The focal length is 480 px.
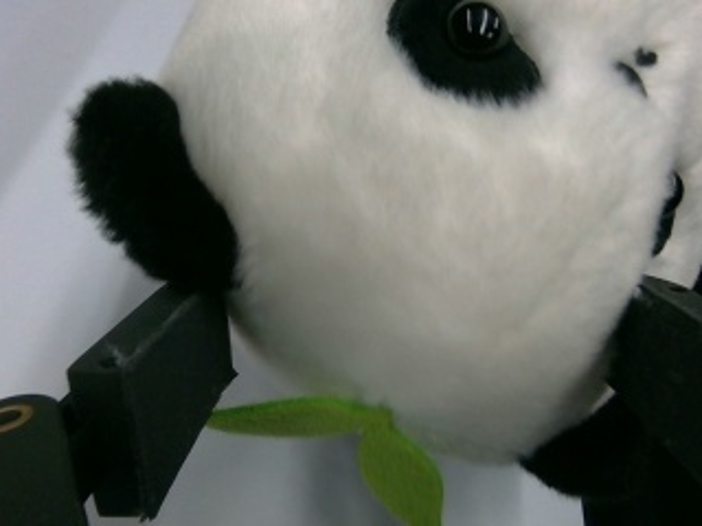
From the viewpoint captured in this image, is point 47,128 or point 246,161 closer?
point 246,161

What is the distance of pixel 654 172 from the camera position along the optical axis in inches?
3.19

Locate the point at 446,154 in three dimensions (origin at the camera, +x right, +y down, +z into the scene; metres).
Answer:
(0.015, -0.018, 0.076)

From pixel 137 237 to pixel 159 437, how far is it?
1.21 inches

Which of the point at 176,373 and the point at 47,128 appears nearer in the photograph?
the point at 176,373

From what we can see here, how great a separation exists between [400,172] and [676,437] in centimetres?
5.9

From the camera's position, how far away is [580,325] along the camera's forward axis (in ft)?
0.285

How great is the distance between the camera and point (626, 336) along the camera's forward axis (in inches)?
3.20

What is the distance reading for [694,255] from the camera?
0.104 meters

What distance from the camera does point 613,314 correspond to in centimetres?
7.8

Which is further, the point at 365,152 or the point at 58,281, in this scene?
the point at 58,281

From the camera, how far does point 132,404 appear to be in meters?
0.065

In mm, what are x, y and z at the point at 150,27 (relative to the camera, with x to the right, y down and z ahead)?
(-90, -107, 219)

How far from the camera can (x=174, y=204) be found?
0.252 ft

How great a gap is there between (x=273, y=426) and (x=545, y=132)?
0.245 ft

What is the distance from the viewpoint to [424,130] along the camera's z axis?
0.076 meters

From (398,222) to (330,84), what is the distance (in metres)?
0.026

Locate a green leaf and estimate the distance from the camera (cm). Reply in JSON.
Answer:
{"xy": [371, 437], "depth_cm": 9.6}
